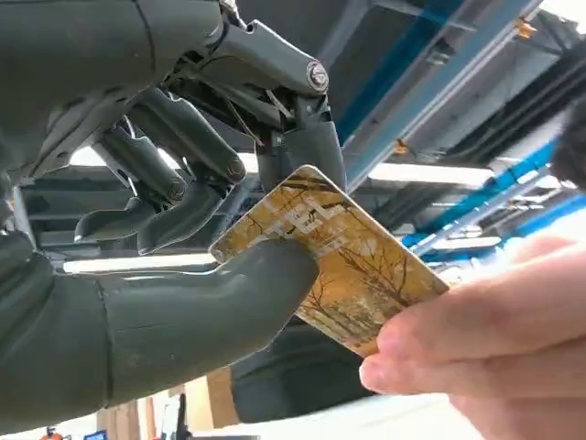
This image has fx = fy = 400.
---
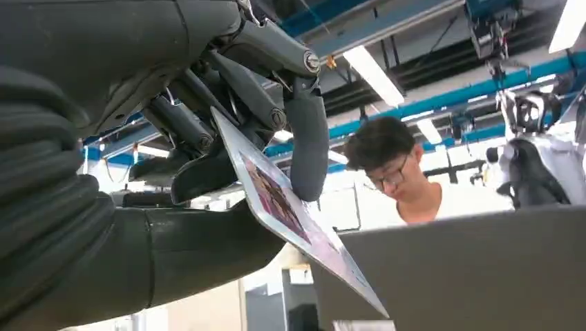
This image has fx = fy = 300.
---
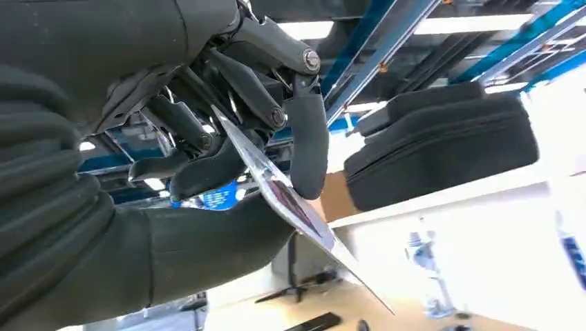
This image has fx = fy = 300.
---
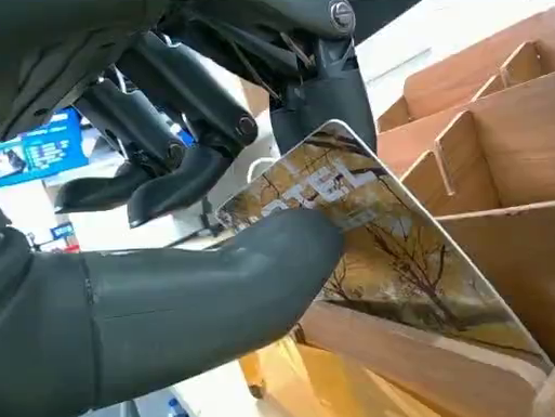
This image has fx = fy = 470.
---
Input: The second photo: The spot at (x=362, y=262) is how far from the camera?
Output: Roughly 34.4 cm.
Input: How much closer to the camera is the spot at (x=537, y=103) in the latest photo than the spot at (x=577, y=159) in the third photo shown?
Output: 9.0 cm.
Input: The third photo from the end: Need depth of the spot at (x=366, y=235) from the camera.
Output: Roughly 34.9 cm.
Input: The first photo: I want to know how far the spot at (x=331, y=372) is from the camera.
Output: Roughly 57.1 cm.
